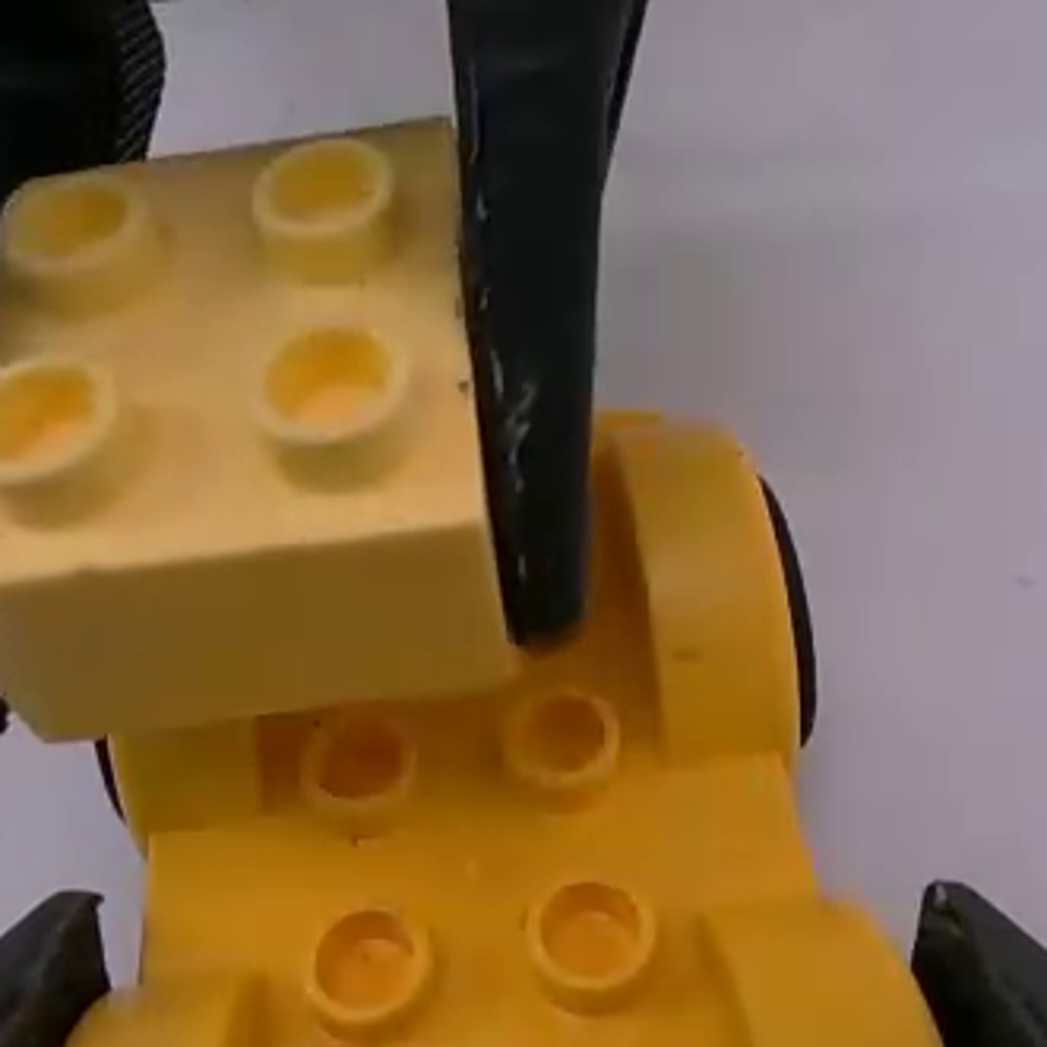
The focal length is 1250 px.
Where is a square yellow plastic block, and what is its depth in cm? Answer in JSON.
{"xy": [210, 510], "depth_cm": 7.1}
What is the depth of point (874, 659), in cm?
12.9
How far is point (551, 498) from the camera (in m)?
0.08
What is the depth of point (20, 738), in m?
0.13
